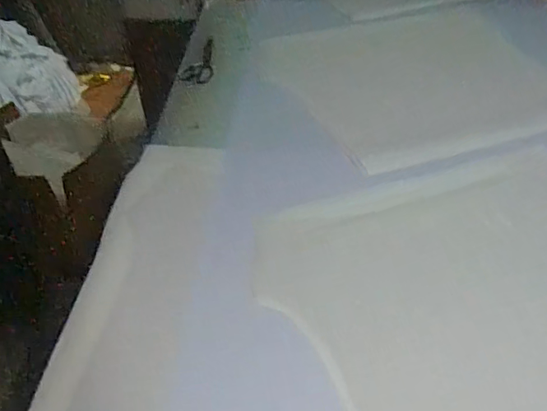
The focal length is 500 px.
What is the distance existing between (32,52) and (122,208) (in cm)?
176.1

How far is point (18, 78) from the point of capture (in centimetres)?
225.8

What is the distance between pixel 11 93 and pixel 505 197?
7.094ft

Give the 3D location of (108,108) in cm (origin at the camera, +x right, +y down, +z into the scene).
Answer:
(-80.3, -47.1, 243.5)

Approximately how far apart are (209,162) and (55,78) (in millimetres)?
1633

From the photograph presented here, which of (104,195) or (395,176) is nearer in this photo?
(395,176)

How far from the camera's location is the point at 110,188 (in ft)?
4.85

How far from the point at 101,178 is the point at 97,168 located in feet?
0.13

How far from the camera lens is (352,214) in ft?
2.76

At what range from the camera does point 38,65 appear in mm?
2292

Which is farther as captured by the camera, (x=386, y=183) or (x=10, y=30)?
(x=10, y=30)

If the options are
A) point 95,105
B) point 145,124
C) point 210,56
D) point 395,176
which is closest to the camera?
point 395,176

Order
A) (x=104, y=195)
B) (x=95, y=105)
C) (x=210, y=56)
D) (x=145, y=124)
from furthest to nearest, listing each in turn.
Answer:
(x=95, y=105) → (x=145, y=124) → (x=104, y=195) → (x=210, y=56)

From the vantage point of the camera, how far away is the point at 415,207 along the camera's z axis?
86.4cm

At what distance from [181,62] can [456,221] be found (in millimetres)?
732

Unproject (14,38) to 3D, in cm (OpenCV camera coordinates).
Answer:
(-120.4, -77.6, 233.2)

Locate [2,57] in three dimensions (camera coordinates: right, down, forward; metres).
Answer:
(-1.234, -0.673, 2.281)

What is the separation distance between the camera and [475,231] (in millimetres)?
827

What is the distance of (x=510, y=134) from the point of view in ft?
3.37

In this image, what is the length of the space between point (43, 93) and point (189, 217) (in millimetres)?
1674

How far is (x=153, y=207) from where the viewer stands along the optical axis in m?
0.98

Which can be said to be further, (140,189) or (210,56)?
(210,56)

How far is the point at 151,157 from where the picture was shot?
96.4cm
